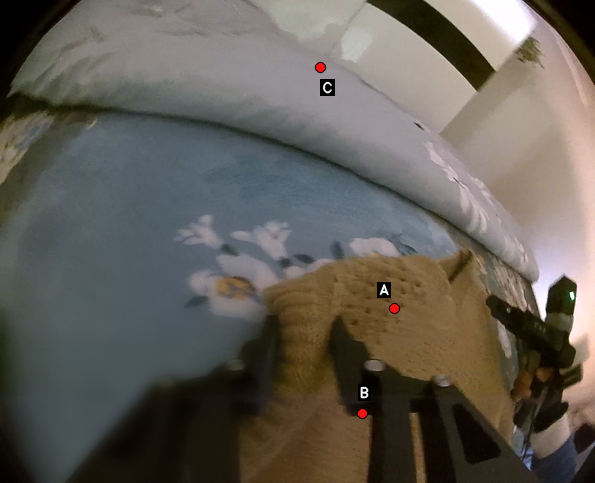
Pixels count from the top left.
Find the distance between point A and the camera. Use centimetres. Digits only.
14.4
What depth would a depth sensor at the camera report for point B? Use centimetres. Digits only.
6.8
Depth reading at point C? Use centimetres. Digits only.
43.4
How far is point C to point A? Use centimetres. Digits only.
61.2
